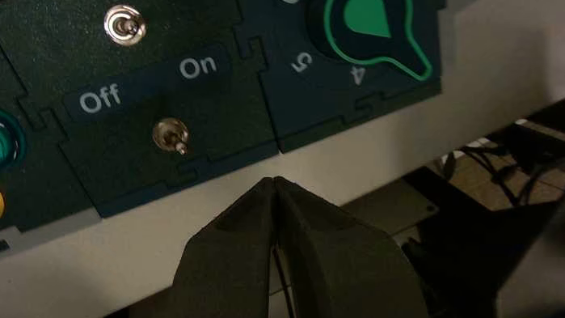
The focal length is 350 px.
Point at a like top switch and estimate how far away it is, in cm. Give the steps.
Location: (124, 24)
Endpoints: (111, 38), (138, 11)
Size in pixels = sqrt((138 - 111)^2 + (38 - 11)^2) = 38 px
Physical size: about 1.6 cm
Depth = focal length * physical size / size in pixels = 350 * 1.6 / 38 = 14.7 cm
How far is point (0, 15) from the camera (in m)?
0.138
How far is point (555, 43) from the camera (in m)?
0.316
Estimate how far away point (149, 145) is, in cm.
17.1
